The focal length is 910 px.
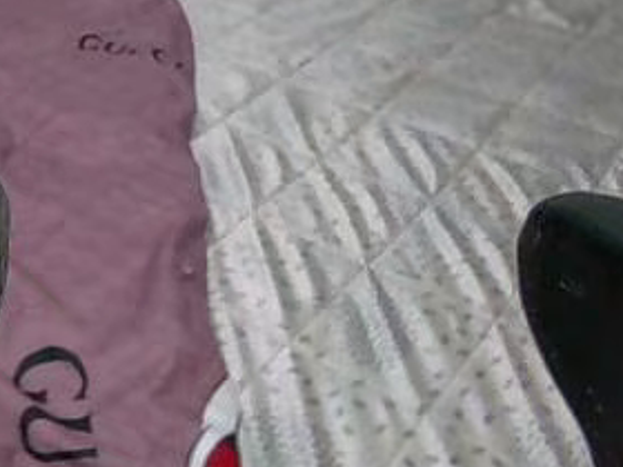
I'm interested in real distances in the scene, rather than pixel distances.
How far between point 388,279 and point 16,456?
0.947ft

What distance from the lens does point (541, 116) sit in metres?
0.828

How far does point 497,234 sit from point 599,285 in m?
0.606

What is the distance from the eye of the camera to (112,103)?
0.716 meters

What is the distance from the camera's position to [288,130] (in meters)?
0.763

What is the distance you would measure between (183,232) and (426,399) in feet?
0.618

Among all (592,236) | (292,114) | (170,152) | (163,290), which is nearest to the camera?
(592,236)

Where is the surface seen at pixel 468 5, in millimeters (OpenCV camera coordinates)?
(170, -251, 992)

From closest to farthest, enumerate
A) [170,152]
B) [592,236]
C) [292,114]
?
[592,236] < [170,152] < [292,114]

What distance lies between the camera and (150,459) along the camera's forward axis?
459 mm

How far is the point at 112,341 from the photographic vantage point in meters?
0.512

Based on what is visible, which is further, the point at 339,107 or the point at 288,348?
the point at 339,107

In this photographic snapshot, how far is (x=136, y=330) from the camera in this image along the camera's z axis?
0.519m

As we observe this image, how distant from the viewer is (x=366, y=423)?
21.10 inches

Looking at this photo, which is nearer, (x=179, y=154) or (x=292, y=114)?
(x=179, y=154)

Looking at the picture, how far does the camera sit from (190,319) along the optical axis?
0.541 metres

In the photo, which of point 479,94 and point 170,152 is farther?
point 479,94

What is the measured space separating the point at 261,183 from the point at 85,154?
138 millimetres

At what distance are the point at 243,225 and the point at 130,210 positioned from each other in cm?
9.1

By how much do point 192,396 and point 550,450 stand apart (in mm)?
208

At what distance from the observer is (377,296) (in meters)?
0.619

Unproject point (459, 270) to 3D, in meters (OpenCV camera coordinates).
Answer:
(0.102, 0.025, 0.650)

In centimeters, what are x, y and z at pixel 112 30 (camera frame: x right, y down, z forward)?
(-18.5, -18.9, 80.9)
